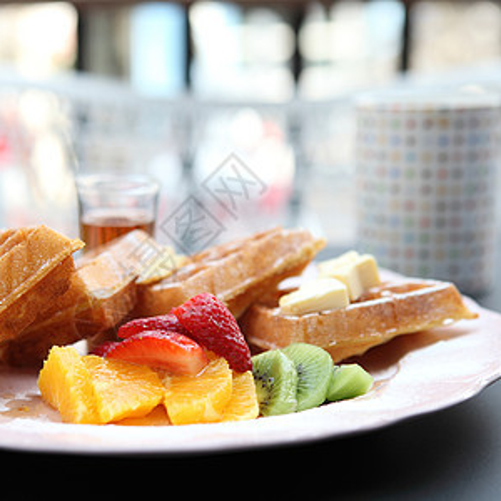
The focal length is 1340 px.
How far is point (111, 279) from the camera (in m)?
0.560
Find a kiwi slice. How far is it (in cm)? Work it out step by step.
Location: (274, 383)
Opposite edges: (268, 351), (281, 413)
Size in the image = sqrt((281 - 268)^2 + (413 - 351)^2) = 63 px
Physical size: about 2.4 cm
Depth = focal length * physical size / size in the image = 1340 * 2.4 / 63 = 51.0 cm
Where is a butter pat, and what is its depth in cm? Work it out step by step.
Location: (316, 298)
Opposite edges: (281, 304), (346, 289)
Size in the image = sqrt((346 - 281)^2 + (304 - 289)^2) = 67 px
Physical size: about 2.8 cm
Depth = focal length * physical size / size in the image = 1340 * 2.8 / 67 = 56.0 cm
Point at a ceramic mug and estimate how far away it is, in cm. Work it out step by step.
Location: (430, 182)
Opposite edges: (421, 92), (438, 278)
Size in the image = sqrt((438 - 421)^2 + (278 - 92)^2) = 187 px
Physical size: about 9.7 cm
Depth = focal length * physical size / size in the image = 1340 * 9.7 / 187 = 69.5 cm
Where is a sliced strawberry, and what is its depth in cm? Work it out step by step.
Location: (161, 351)
Opposite edges: (112, 346), (206, 358)
Size in the image = sqrt((206 - 112)^2 + (358 - 346)^2) = 95 px
Physical size: about 3.5 cm
Depth = focal length * physical size / size in the image = 1340 * 3.5 / 95 = 49.4 cm
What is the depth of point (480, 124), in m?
0.686
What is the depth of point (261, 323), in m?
0.571
